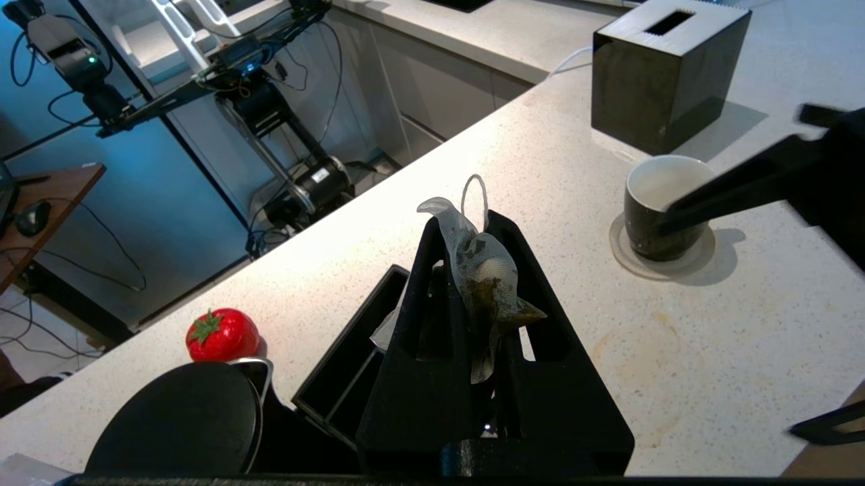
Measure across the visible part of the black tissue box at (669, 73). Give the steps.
True span ≈ 18.8 cm
Edges: (593, 50), (728, 91)
Span in pixels = √((728 - 593)² + (91 - 50)²) = 141 px
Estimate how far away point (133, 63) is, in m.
1.326
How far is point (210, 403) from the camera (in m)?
0.298
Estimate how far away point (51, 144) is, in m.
1.257
